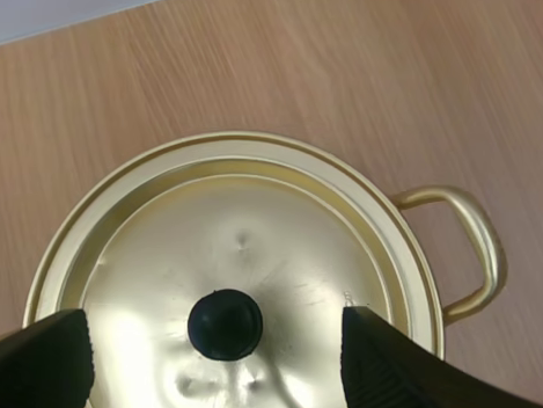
**I'm wondering how far the knob near (224, 325) is from the surface at (434, 162). (in centimeters)**
~17 centimetres

**How far is the knob near (224, 325) from me, looking through this camera (centimeters)?**
Its depth is about 16 centimetres.

**Checking: how far is the surface at (126, 100) from my camera right now (centimeters)?**
Close to 28 centimetres.

**What's the 3D distance the surface at (483, 133) to the surface at (420, 325) (centimeters)?**
It comes to 15 centimetres.

**Less than 40 centimetres between the lens and the surface at (420, 325)? Reply YES or NO.**
YES

**Please tell me the depth of the surface at (210, 117) as seen from the camera. (in centimeters)**
It's about 28 centimetres away.

